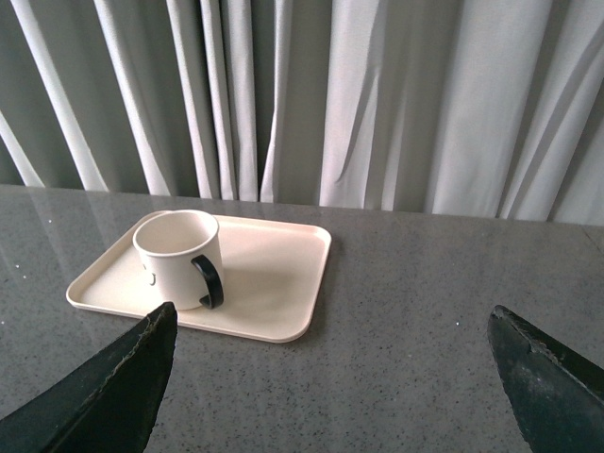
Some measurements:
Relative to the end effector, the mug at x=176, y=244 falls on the left.
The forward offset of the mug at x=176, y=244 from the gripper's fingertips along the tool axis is 0.311 metres.
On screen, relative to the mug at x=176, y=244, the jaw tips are lower.
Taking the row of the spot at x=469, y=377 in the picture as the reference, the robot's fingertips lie above it.
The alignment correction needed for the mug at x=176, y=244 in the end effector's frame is 0.162 metres left and 0.174 metres down.
